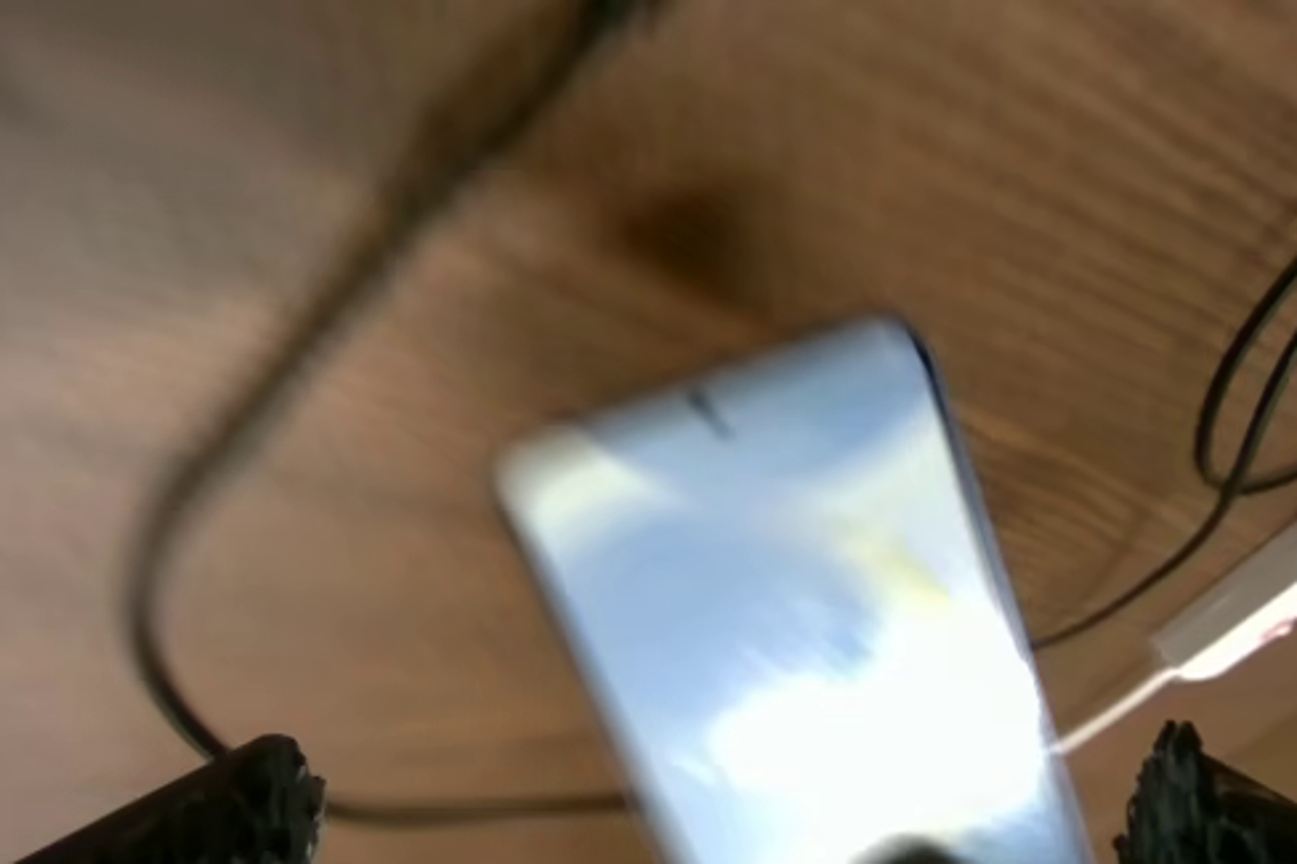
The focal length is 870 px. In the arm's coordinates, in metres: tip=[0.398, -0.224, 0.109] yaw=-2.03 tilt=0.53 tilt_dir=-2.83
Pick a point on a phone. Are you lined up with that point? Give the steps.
Phone: pixel (750, 519)
Where the gripper would land: (511, 245)
Error right in the image ≈ 0.022 m
Error up in the image ≈ -0.018 m
Image right, in the arm's axes = (cos(yaw), sin(yaw)) = (cos(-2.03), sin(-2.03)) = (-0.443, -0.896)
Image up, in the arm's axes = (-sin(yaw), cos(yaw)) = (0.896, -0.443)
Move = error right × image right + error up × image up = 0.022 × (-0.443, -0.896) + (-0.018) × (0.896, -0.443) = (-0.026, -0.012) m
New position = tip + move = (0.398, -0.224) + (-0.026, -0.012) = (0.372, -0.236) m
Length of the move = √((-0.026)² + (-0.012)²) = 0.029 m
Lined up (within 0.02 m)? 0.029 ≥ 0.02, so no
